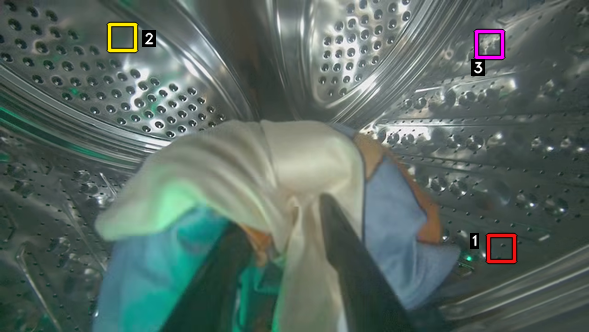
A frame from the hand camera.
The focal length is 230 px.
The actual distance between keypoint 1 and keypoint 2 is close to 367 millimetres.
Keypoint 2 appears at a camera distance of 205 millimetres.
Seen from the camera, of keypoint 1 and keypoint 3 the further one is keypoint 3.
